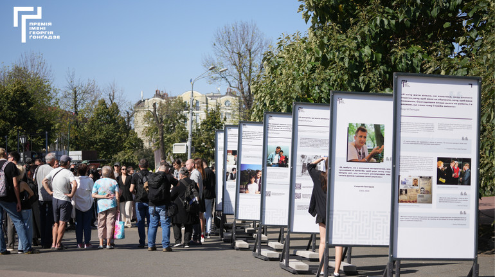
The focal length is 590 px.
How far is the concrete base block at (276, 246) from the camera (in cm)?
1253.1
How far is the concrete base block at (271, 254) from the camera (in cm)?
1139.8
